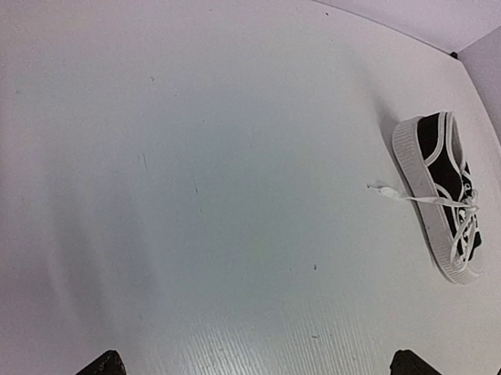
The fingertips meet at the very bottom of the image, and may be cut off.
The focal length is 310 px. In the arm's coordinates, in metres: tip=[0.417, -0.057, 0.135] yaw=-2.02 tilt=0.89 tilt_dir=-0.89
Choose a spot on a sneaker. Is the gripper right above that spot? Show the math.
Sneaker: pixel (428, 151)
Going straight down, the gripper lands at: (172, 341)
Offset right in the image ≈ 0.267 m
Offset up in the image ≈ 0.203 m
Image right, in the arm's axes = (cos(yaw), sin(yaw)) = (cos(-2.02), sin(-2.02)) = (-0.434, -0.901)
Image up, in the arm's axes = (-sin(yaw), cos(yaw)) = (0.901, -0.434)
Move = offset right × image right + offset up × image up = 0.267 × (-0.434, -0.901) + 0.203 × (0.901, -0.434) = (0.067, -0.329) m
New position = tip + move = (0.417, -0.057) + (0.067, -0.329) = (0.484, -0.386) m
Length of the move = √(0.067² + (-0.329)²) = 0.336 m
Lined up (within 0.02 m)? 0.336 ≥ 0.02, so no
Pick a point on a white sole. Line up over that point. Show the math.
White sole: pixel (406, 145)
Going straight down, the gripper lands at: (172, 341)
Offset right in the image ≈ 0.261 m
Offset up in the image ≈ 0.221 m
Image right, in the arm's axes = (cos(yaw), sin(yaw)) = (cos(-2.02), sin(-2.02)) = (-0.434, -0.901)
Image up, in the arm's axes = (-sin(yaw), cos(yaw)) = (0.901, -0.434)
Move = offset right × image right + offset up × image up = 0.261 × (-0.434, -0.901) + 0.221 × (0.901, -0.434) = (0.086, -0.331) m
New position = tip + move = (0.417, -0.057) + (0.086, -0.331) = (0.503, -0.388) m
Length of the move = √(0.086² + (-0.331)²) = 0.342 m
Lined up before moving (within 0.02 m)? 0.342 ≥ 0.02, so no
